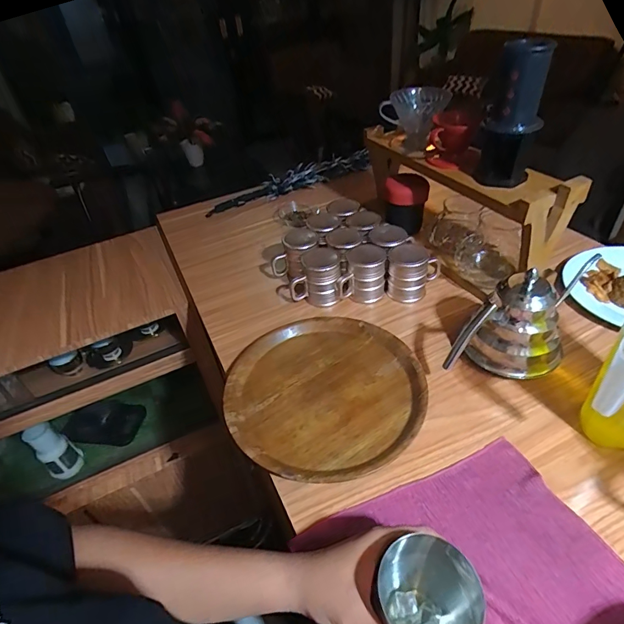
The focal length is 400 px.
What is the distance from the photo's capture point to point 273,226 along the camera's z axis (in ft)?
3.26

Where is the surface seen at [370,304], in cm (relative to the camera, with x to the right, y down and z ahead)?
(10.8, -1.5, 74.5)

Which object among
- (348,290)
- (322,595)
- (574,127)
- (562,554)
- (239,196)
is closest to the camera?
(322,595)

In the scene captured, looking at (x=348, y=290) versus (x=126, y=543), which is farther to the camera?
(x=348, y=290)

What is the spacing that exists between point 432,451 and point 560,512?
5.88 inches

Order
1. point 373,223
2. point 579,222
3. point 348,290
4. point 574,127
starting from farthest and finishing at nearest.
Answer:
point 579,222
point 574,127
point 373,223
point 348,290

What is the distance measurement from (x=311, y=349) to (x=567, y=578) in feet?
1.38

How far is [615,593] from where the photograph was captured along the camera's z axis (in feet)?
1.29

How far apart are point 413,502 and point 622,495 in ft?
0.78

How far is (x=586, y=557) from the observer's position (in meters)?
0.42

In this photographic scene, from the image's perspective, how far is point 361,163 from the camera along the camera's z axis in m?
1.13

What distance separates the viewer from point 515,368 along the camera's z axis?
0.59 metres

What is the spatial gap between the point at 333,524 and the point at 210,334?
39.6 cm

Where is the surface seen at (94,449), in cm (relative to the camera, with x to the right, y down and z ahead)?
(-59.4, 37.4, 109.9)

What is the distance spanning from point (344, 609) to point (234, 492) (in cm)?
97.2

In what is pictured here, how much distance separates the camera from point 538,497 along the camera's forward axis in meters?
0.47

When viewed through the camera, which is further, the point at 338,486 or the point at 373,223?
the point at 373,223

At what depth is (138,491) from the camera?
107.3cm

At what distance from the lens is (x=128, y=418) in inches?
43.29

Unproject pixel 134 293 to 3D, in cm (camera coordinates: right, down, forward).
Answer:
(-40.8, -4.2, 92.4)

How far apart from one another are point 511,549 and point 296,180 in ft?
3.03

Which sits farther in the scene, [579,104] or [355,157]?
[579,104]

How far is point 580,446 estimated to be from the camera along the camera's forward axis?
509mm
